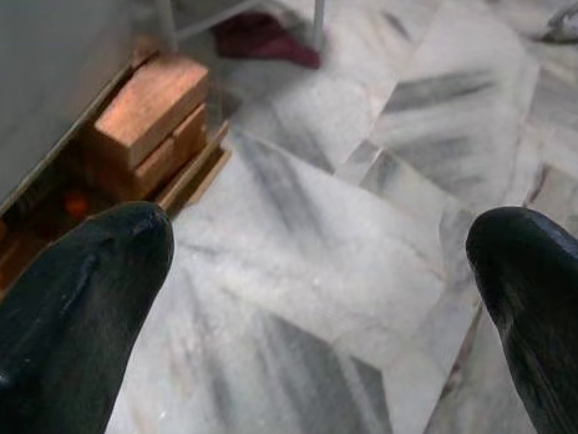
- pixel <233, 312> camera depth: 0.850 m
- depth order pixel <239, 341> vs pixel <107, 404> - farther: Pixel <239, 341>
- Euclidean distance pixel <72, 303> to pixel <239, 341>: 0.792 m
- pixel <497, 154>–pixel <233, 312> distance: 0.724 m
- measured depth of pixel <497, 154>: 1.169 m
